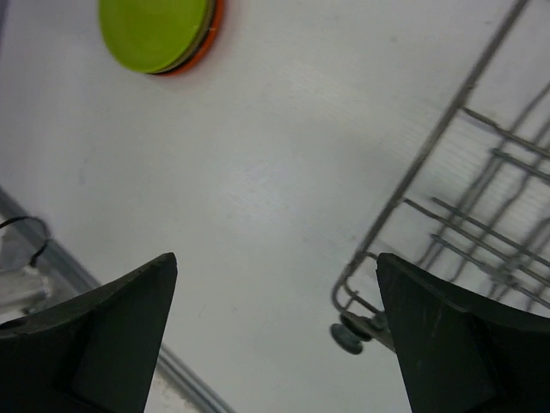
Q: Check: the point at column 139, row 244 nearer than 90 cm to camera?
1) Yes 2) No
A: 1
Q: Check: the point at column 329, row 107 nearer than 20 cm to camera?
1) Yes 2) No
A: 2
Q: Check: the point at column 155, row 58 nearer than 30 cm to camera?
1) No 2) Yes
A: 1
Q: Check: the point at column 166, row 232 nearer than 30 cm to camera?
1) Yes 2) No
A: 2
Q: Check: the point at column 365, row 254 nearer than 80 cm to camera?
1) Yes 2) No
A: 1
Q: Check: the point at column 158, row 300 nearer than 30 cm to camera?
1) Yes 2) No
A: 1
